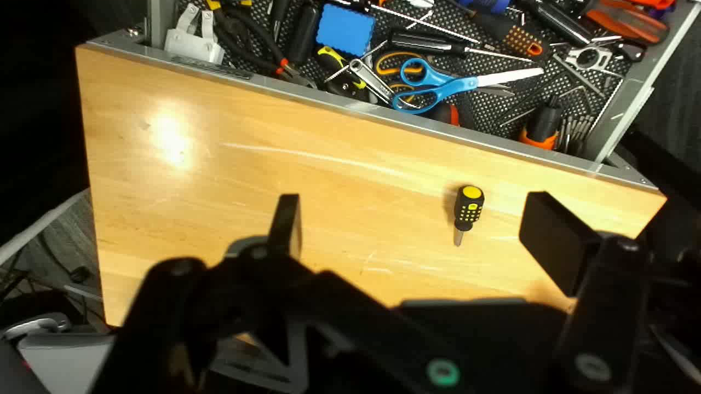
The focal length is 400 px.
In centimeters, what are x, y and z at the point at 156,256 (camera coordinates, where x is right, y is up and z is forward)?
(-29.3, -8.6, 60.0)

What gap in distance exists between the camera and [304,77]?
571mm

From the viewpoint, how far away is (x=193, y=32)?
52.6 centimetres

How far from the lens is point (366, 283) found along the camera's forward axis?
613 millimetres

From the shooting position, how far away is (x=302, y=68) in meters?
0.57

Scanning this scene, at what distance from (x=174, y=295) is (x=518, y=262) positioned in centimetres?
56.1

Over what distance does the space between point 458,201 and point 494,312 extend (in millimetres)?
443

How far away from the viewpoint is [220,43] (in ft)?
1.77

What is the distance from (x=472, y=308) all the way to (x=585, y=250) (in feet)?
0.17

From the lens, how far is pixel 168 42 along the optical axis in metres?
0.52

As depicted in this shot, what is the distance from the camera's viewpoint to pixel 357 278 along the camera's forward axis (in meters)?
0.61

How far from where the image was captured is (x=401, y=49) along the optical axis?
1.790 feet

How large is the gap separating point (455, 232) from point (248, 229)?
290 mm

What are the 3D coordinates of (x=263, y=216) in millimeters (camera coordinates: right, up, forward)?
(-124, -25, 559)
